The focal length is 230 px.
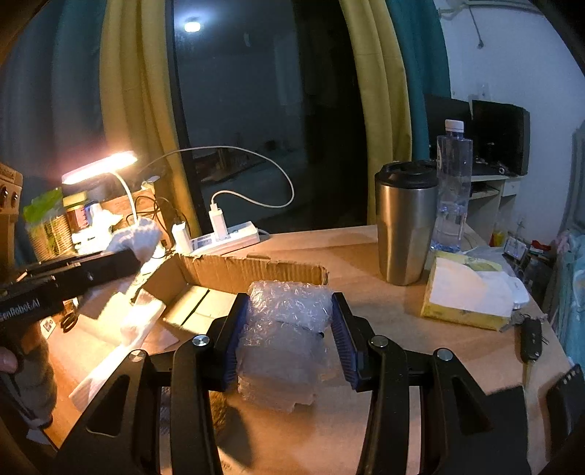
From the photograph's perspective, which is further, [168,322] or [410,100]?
[410,100]

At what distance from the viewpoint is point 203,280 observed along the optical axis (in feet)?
1.157

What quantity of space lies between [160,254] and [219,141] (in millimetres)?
478

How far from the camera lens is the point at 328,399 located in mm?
179

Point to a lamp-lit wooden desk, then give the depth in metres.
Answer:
[421, 311], 0.249 metres

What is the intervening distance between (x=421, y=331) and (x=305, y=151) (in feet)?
2.735

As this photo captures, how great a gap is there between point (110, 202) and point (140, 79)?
0.375 m

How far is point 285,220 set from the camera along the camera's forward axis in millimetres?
969

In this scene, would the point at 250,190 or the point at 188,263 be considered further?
the point at 250,190

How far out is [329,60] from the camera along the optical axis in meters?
0.744

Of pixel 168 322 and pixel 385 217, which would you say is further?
pixel 385 217

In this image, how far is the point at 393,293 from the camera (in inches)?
11.43

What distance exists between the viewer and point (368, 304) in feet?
0.930

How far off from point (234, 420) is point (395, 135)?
92.9cm

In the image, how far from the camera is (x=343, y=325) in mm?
89

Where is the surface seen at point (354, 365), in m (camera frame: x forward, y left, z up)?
(0.070, -0.023, -0.046)

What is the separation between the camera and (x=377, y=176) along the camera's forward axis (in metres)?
0.268

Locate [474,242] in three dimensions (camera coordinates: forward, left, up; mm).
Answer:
(334, -364, -7)
